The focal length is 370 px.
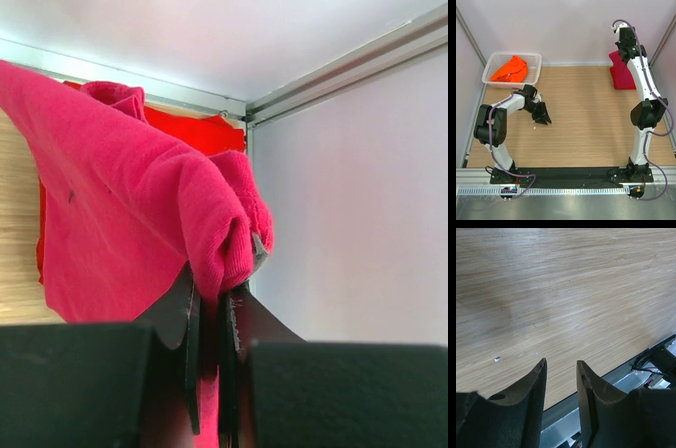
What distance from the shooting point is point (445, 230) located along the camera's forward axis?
346 mm

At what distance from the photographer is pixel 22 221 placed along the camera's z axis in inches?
14.20

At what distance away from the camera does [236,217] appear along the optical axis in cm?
10.3

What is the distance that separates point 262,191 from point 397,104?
0.226 m

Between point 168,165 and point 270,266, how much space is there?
0.427 m

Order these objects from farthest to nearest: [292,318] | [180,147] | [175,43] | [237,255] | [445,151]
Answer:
[292,318], [175,43], [445,151], [180,147], [237,255]

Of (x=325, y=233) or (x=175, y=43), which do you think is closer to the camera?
(x=175, y=43)

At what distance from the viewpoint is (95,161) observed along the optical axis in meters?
0.158

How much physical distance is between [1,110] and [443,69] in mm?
431

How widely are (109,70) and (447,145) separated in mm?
371

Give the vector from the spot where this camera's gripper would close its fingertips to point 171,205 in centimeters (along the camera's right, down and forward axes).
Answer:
(-1.3, -2.4, -2.4)

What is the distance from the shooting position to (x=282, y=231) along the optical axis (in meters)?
0.523

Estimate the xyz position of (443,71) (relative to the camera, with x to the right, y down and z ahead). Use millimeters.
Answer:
(209, -146, 349)

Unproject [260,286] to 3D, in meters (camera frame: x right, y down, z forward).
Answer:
(0.055, 0.094, 0.553)

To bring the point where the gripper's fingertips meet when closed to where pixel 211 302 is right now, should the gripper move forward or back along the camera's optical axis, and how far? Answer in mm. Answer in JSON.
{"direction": "back", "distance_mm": 49}

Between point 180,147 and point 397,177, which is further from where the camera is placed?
point 397,177

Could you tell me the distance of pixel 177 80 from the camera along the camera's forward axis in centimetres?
47.3

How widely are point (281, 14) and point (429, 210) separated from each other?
0.235 m

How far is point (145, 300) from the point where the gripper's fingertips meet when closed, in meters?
0.039

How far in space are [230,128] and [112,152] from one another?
0.354m

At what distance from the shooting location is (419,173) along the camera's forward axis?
0.367 metres

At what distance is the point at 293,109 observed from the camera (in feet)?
1.666

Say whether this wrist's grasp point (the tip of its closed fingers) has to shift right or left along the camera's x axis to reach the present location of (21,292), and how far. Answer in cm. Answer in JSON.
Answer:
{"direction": "left", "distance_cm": 19.5}

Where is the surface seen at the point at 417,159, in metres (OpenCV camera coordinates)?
(0.195, -0.065, 0.369)

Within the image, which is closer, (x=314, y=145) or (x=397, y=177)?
(x=397, y=177)

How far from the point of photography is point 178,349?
0.213ft

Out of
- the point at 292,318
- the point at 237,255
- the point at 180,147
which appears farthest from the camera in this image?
the point at 292,318
